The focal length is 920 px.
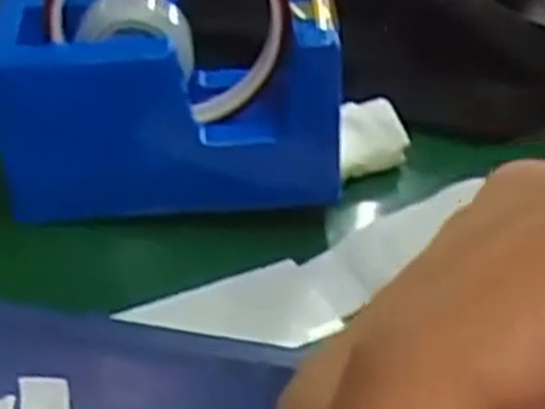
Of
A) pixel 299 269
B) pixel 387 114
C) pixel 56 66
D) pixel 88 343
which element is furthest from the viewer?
pixel 387 114

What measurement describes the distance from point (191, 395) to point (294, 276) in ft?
0.296

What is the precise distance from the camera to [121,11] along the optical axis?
33.6cm

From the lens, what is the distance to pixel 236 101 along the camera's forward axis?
35.4 centimetres

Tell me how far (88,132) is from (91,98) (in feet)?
0.049

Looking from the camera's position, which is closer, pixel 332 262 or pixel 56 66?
pixel 56 66

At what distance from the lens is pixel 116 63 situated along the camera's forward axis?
1.056 feet

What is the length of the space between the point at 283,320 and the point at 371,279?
3.8cm

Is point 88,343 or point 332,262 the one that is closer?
point 88,343

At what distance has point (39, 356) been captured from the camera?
0.279 meters

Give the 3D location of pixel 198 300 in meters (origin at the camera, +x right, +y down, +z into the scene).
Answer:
(-0.028, 0.036, 0.342)

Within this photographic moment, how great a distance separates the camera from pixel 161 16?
1.103 feet

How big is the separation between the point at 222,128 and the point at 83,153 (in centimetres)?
5.4

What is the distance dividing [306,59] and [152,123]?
6.2 centimetres

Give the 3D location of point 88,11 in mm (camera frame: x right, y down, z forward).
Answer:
(-67, -71, 336)

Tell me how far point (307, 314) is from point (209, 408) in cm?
8.0

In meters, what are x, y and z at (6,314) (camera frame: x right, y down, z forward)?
(-0.083, 0.034, 0.282)

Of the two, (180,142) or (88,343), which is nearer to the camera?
(88,343)

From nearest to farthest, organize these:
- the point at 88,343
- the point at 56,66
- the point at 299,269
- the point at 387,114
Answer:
the point at 88,343 < the point at 56,66 < the point at 299,269 < the point at 387,114

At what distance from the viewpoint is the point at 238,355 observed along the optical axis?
0.277m

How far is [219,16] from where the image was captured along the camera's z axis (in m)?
0.447

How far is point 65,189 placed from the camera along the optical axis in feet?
1.172

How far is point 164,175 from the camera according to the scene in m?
0.357
